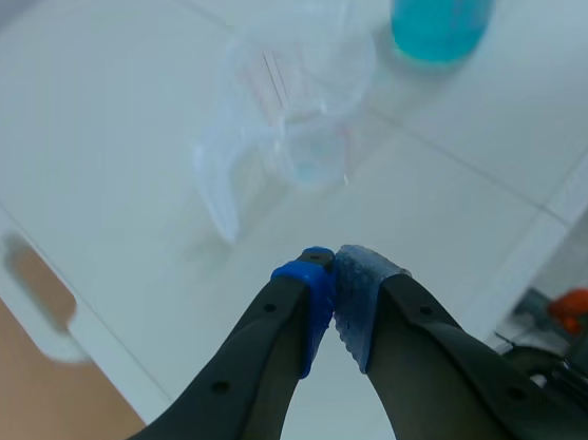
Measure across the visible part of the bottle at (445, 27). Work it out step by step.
Actual size: about 6.8 cm
Opposite edges: (392, 27), (486, 27)
Size in pixels = 486 - 392 = 94 px
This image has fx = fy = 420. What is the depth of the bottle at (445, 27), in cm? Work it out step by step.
Depth = focal length * actual size / size in pixels = 420 * 6.8 / 94 = 30.4 cm
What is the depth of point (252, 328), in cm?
8.5
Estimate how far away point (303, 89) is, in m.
0.349
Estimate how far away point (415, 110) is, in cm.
32.2
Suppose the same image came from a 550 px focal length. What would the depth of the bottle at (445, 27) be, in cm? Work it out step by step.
Depth = focal length * actual size / size in pixels = 550 * 6.8 / 94 = 39.8 cm
